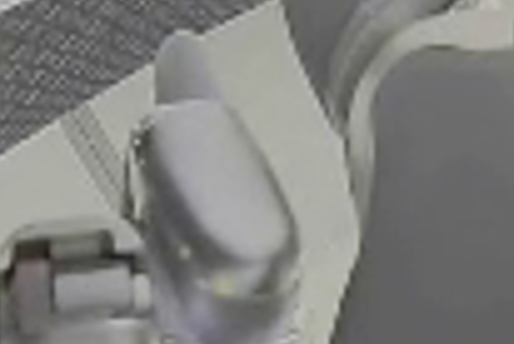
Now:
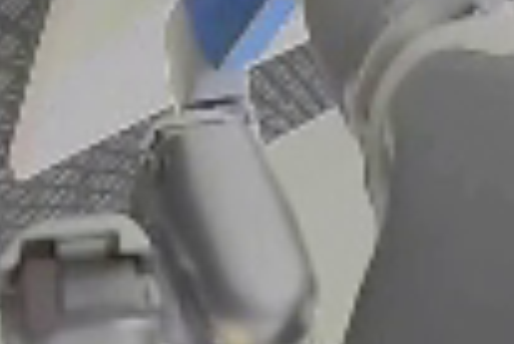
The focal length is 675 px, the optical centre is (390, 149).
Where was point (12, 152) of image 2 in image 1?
out of view
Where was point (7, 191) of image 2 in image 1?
out of view
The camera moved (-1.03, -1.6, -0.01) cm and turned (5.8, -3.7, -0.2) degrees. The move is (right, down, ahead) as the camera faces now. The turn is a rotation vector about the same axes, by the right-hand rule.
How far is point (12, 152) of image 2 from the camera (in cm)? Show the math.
In image 1: out of view, so can't triangulate
Depth: about 17.1 cm
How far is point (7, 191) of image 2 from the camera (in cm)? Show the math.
In image 1: out of view, so can't triangulate
Depth: about 19.8 cm
